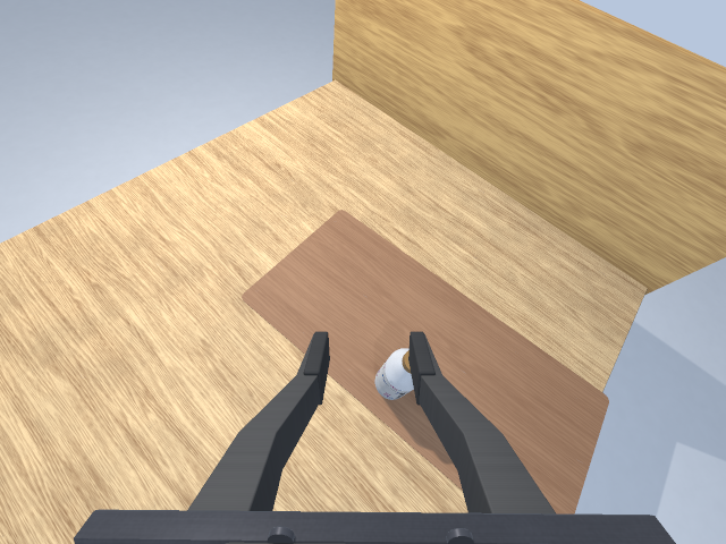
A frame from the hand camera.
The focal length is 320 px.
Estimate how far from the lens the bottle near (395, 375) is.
about 42.3 cm
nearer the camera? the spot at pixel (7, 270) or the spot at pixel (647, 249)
the spot at pixel (7, 270)
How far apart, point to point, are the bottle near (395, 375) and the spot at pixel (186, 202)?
about 55.6 cm
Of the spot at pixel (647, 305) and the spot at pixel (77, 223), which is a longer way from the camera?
the spot at pixel (647, 305)
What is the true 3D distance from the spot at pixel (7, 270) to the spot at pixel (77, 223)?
about 12.7 cm
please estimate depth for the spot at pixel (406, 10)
about 68.2 cm
